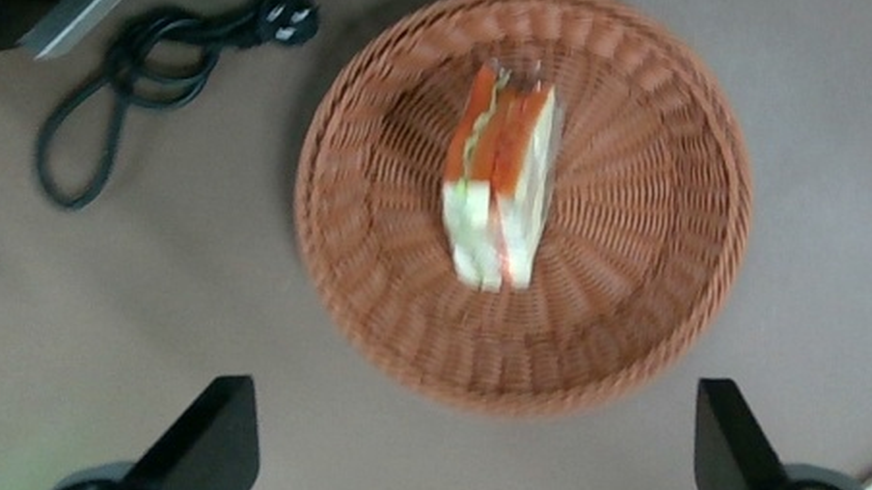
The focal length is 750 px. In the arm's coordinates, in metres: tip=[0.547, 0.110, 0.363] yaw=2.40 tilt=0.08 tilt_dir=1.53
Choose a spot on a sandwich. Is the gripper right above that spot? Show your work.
Sandwich: at (500, 178)
Where the gripper would land: (488, 133)
Error right in the image ≈ 0.006 m
Error up in the image ≈ -0.016 m
Image right, in the arm's axes = (cos(yaw), sin(yaw)) = (cos(2.40), sin(2.40)) = (-0.737, 0.675)
Image up, in the arm's axes = (-sin(yaw), cos(yaw)) = (-0.675, -0.737)
Move = error right × image right + error up × image up = 0.006 × (-0.737, 0.675) + (-0.016) × (-0.675, -0.737) = (0.006, 0.016) m
Goal = tip + move = (0.547, 0.110) + (0.006, 0.016) = (0.553, 0.126) m
Length of the move = √(0.006² + 0.016²) = 0.017 m
Lined up (within 0.02 m)? 0.017 < 0.02, so yes
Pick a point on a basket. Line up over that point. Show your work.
Basket: at (629, 313)
Where the gripper would land: (488, 133)
Error right in the image ≈ 0.097 m
Error up in the image ≈ -0.149 m
Image right, in the arm's axes = (cos(yaw), sin(yaw)) = (cos(2.40), sin(2.40)) = (-0.737, 0.675)
Image up, in the arm's axes = (-sin(yaw), cos(yaw)) = (-0.675, -0.737)
Move = error right × image right + error up × image up = 0.097 × (-0.737, 0.675) + (-0.149) × (-0.675, -0.737) = (0.029, 0.175) m
Goal = tip + move = (0.547, 0.110) + (0.029, 0.175) = (0.576, 0.285) m
Length of the move = √(0.029² + 0.175²) = 0.177 m
Lined up before moving (within 0.02 m)? 0.177 ≥ 0.02, so no
